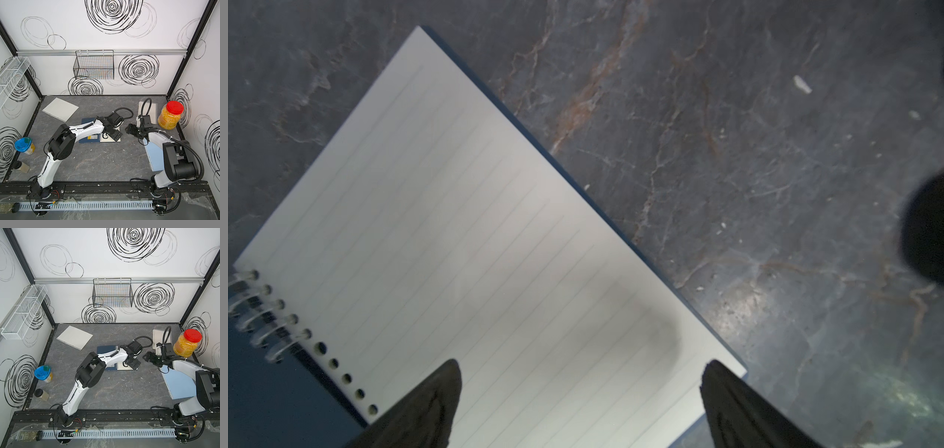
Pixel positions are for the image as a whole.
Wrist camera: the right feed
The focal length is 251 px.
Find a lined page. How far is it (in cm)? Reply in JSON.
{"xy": [480, 241], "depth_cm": 11.7}
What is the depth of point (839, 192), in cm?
10.5
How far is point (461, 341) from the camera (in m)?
0.120
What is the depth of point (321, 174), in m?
0.122
